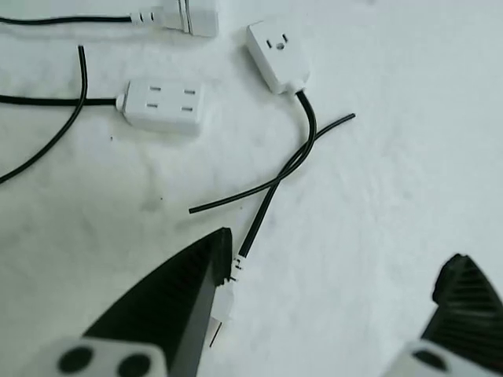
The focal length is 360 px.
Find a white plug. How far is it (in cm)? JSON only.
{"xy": [194, 17], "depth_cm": 23.9}
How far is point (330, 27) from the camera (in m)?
0.267
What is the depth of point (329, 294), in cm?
21.7
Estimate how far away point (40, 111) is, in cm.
23.9
